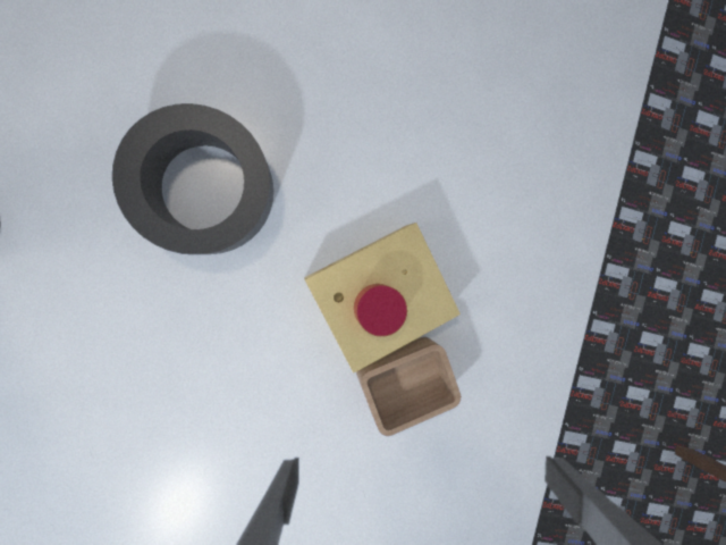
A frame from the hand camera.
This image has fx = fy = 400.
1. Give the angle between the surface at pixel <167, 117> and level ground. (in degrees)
0
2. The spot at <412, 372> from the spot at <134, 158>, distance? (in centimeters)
30
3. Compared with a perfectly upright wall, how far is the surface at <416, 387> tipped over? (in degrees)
90
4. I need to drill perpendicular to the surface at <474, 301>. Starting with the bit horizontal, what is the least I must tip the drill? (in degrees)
90
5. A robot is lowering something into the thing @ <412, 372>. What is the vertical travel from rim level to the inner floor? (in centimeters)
3
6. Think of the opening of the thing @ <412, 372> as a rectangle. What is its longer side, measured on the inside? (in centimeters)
7
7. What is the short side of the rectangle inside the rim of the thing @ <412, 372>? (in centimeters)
5
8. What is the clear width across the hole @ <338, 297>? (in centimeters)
1
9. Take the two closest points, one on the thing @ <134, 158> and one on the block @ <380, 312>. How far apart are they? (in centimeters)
6
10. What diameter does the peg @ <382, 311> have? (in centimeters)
4
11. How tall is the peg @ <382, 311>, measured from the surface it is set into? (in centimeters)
2
